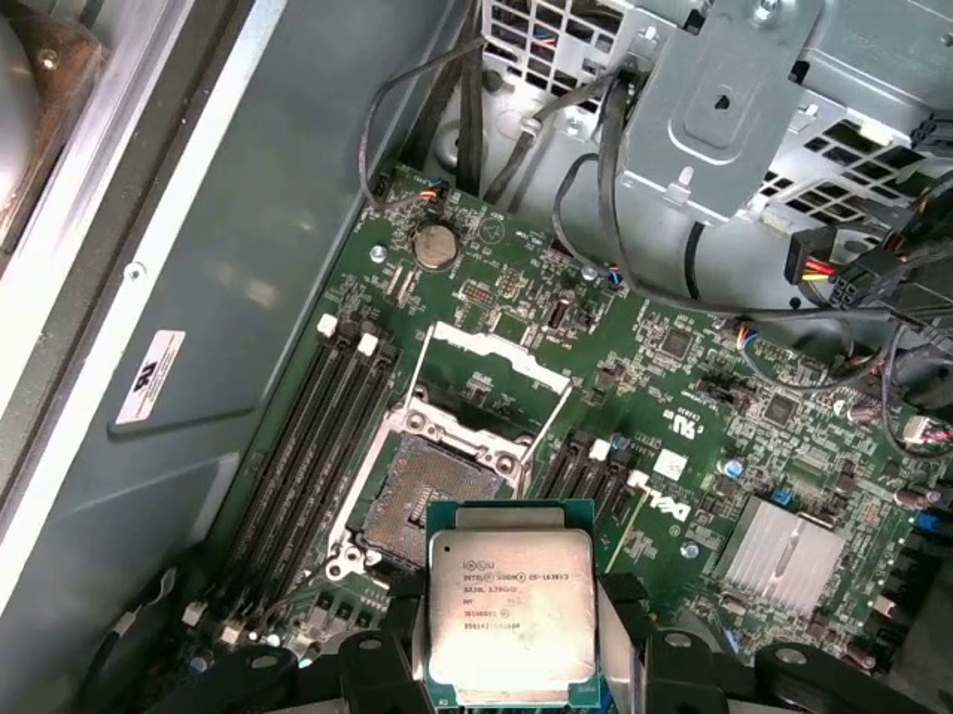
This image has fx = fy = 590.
Roughly where is the finned silver heatsink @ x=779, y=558 relative to the camera, in m? Use x right, y up, z forward for the axes and give x, y, z.
(0.140, -0.089, 0.269)
The camera defines the axes x right, y up, z forward. What's the position of the chip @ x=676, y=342 relative to it in m?
(0.095, 0.011, 0.279)
